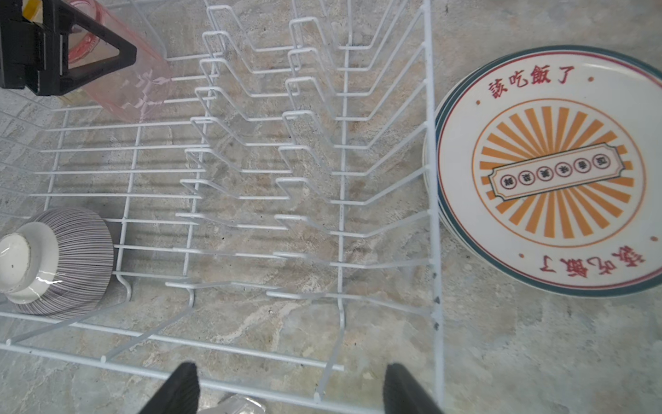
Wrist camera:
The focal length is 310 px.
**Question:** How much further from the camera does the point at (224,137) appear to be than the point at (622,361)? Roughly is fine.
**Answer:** roughly 72 millimetres

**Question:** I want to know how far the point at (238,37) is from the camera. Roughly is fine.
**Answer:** roughly 356 millimetres

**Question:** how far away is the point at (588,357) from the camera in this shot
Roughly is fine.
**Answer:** roughly 262 millimetres

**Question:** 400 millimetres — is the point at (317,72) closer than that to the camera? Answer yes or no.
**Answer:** yes

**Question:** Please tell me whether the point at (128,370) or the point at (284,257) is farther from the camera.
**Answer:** the point at (284,257)

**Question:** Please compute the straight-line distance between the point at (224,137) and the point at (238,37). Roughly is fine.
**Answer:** roughly 120 millimetres

